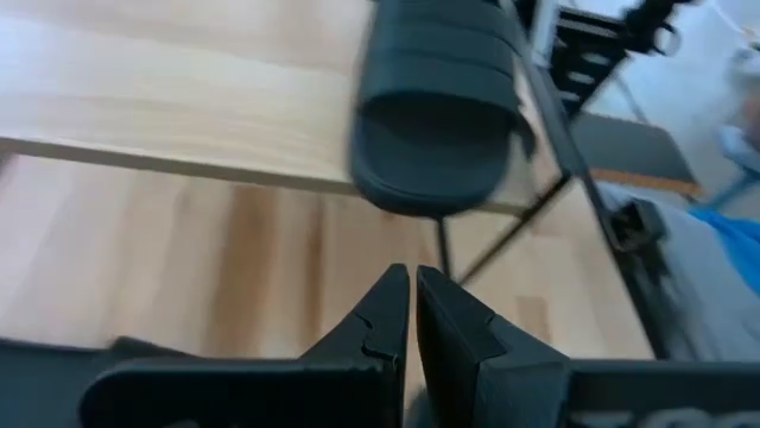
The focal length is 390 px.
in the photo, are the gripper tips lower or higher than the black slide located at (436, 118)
lower
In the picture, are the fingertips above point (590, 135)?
no
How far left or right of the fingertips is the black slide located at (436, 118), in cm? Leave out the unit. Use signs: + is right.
2
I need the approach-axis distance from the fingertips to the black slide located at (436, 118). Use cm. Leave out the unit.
11
